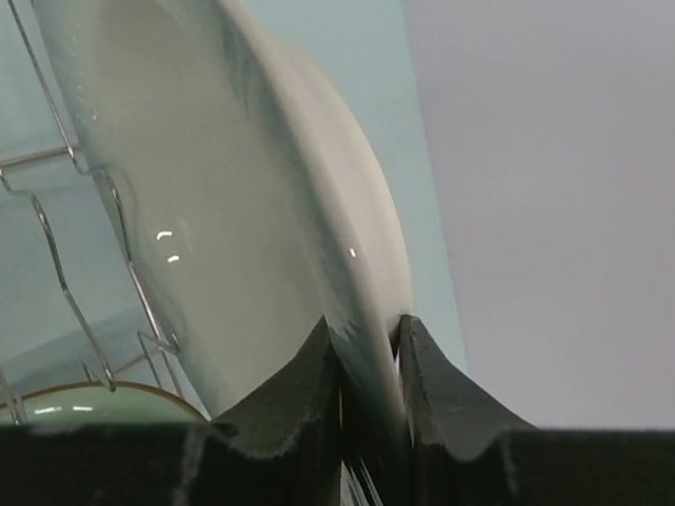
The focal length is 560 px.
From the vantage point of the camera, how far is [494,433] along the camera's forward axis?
7.3cm

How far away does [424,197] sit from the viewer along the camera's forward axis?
0.52m

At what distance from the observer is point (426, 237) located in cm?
52.3

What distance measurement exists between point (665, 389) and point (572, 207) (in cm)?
16.4

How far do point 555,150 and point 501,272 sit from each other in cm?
11.9

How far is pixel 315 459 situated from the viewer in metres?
0.07

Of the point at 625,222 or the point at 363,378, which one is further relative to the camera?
the point at 625,222

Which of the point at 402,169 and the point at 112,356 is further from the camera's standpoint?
the point at 402,169

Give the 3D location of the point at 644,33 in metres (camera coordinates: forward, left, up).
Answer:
(0.365, -0.206, 0.148)

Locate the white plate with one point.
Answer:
(199,203)

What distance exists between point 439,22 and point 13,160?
330 millimetres

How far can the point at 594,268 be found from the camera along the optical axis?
0.44 meters

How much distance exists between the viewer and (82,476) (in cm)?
3.5

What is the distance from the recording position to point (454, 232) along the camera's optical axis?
1.672 feet

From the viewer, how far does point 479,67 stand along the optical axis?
1.465ft

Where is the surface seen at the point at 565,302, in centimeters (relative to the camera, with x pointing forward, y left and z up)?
(46.2, -19.1, -4.1)

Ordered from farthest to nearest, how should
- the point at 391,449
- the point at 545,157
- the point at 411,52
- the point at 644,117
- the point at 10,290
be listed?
the point at 411,52 > the point at 545,157 > the point at 644,117 > the point at 10,290 > the point at 391,449

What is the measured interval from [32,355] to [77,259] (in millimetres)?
52
